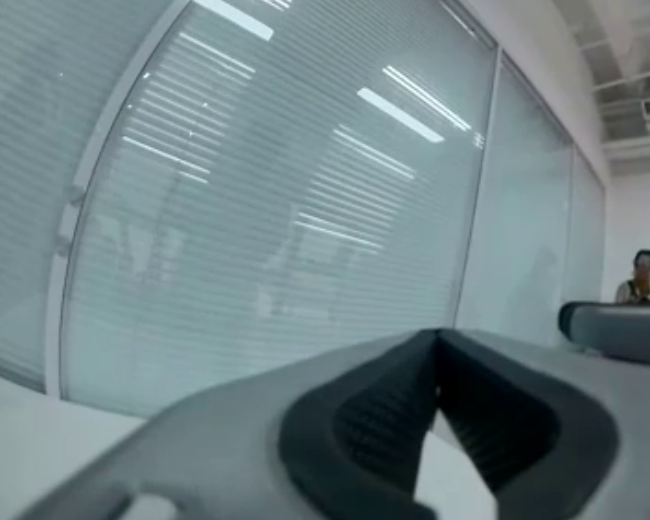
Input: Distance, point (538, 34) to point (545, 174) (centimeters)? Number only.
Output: 124.2
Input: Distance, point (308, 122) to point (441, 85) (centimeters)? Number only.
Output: 71.4
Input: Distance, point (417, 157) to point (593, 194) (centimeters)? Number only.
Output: 269.0
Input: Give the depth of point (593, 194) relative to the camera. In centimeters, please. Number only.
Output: 203.2
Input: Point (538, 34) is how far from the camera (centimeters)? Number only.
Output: 129.0
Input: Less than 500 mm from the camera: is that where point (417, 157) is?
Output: No.
